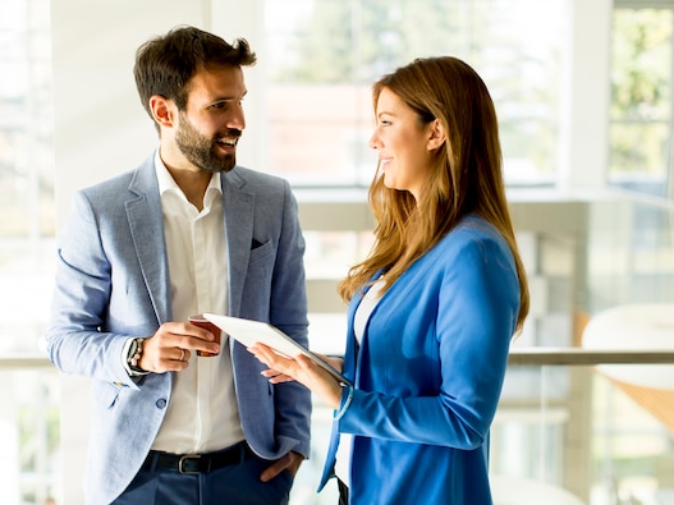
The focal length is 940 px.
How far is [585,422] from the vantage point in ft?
11.9

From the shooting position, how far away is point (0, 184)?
12.9 meters

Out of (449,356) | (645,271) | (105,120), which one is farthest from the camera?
(645,271)

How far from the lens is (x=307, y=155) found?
1317 cm

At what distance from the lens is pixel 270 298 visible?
1.99 metres

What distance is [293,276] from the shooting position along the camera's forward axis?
1.99 meters

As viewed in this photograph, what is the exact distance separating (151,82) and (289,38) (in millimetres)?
11898

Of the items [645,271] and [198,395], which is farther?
[645,271]

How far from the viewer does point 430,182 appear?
5.46ft

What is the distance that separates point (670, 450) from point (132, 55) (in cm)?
352

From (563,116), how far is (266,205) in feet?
40.2

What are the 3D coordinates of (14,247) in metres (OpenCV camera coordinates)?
(-4.49, -0.07, 13.04)

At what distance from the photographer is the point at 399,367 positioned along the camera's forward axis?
1629mm

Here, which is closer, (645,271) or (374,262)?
(374,262)

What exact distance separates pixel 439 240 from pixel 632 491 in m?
1.88

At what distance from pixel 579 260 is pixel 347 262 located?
9.99 feet

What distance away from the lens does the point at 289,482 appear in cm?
200

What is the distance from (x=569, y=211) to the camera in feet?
40.5

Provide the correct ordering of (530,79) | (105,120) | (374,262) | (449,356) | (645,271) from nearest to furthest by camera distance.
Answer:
(449,356)
(374,262)
(105,120)
(645,271)
(530,79)

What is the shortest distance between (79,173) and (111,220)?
83 cm

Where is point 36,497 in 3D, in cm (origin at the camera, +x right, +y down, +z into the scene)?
(-81, 67, 254)

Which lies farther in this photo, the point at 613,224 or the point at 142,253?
the point at 613,224

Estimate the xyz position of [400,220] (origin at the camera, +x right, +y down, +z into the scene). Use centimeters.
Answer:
(13, -6, 188)
